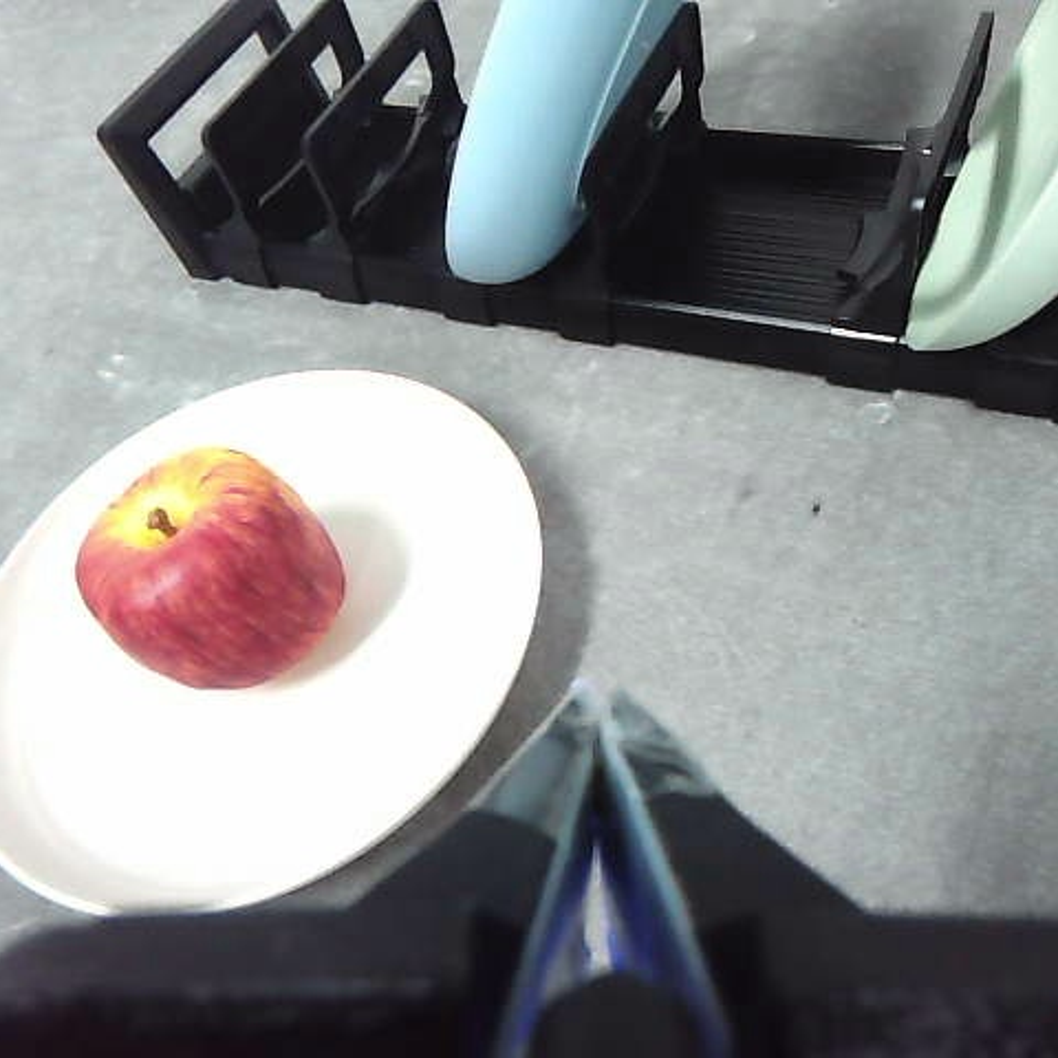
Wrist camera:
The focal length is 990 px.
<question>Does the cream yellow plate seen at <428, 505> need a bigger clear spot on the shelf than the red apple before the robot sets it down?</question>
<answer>yes</answer>
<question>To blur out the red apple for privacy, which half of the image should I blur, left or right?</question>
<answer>left</answer>
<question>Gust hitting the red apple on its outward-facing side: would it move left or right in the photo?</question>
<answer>right</answer>
